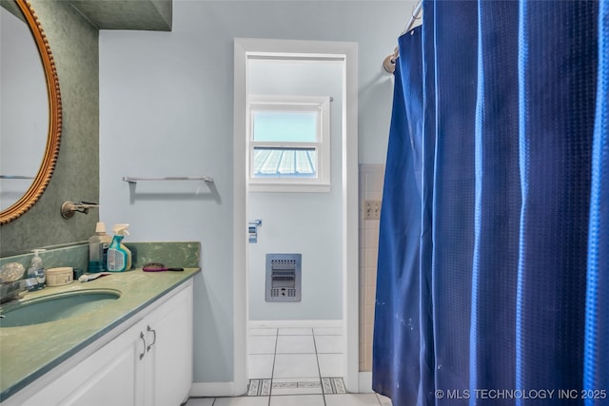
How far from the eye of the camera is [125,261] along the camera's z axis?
4.63 feet

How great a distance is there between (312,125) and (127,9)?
1549 mm

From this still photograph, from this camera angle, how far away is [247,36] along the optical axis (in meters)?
1.59

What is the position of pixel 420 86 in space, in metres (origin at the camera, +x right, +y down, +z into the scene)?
(0.47, -0.48, 1.04)

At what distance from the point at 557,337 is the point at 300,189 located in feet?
6.67

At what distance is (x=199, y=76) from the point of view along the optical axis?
5.19ft

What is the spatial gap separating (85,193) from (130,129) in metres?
0.45

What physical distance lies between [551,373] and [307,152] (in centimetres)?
221

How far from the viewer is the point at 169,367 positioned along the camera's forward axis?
4.01 ft

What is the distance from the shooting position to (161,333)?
1.15 metres

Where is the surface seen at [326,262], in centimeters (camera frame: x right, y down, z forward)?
(22, 58, 244)

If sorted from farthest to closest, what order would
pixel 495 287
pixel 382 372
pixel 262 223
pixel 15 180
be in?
pixel 262 223, pixel 382 372, pixel 15 180, pixel 495 287

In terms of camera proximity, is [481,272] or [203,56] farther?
[203,56]

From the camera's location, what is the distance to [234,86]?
1.58m

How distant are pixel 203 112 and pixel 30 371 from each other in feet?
4.58

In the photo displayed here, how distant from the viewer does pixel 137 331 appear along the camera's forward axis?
0.95 meters

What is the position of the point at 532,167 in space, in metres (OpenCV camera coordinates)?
(0.44, -0.07, 0.49)

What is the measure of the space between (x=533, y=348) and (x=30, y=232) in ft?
5.89

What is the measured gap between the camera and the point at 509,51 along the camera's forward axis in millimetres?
591

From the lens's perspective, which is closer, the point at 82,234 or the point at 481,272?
the point at 481,272

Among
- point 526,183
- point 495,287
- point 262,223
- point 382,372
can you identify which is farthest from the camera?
point 262,223

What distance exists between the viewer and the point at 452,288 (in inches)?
29.6

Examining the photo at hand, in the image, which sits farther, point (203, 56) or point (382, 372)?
point (203, 56)
